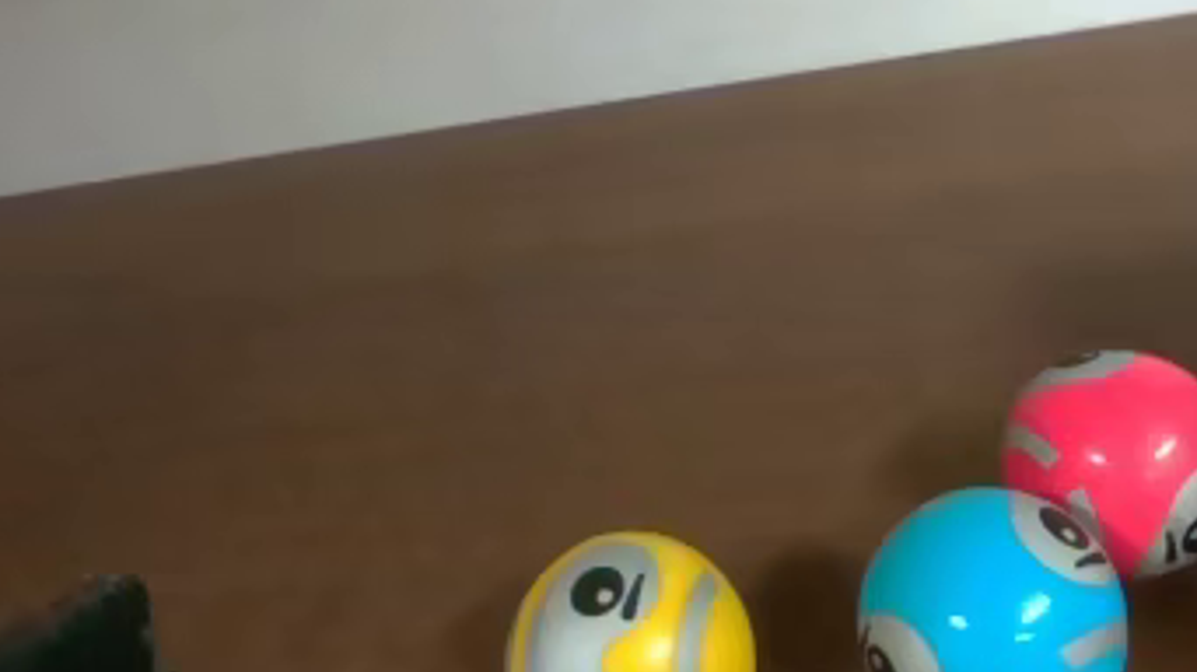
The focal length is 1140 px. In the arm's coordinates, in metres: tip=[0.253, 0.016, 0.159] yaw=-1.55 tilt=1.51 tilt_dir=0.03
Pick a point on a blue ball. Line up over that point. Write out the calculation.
Blue ball: pixel (988, 624)
Where the gripper would land: below the picture
Error right in the picture ≈ 0.038 m
Error up in the picture ≈ 0.096 m
Picture right, in the arm's axes = (cos(yaw), sin(yaw)) = (cos(-1.55), sin(-1.55)) = (0.021, -1.000)
Picture up, in the arm's axes = (-sin(yaw), cos(yaw)) = (1.000, 0.021)
Move = error right × picture right + error up × picture up = 0.038 × (0.021, -1.000) + 0.096 × (1.000, 0.021) = (0.097, -0.036) m
New position = tip + move = (0.253, 0.016) + (0.097, -0.036) = (0.350, -0.020) m
Length of the move = √(0.097² + (-0.036)²) = 0.103 m
Lined up already (within 0.02 m)? 0.103 ≥ 0.02, so no
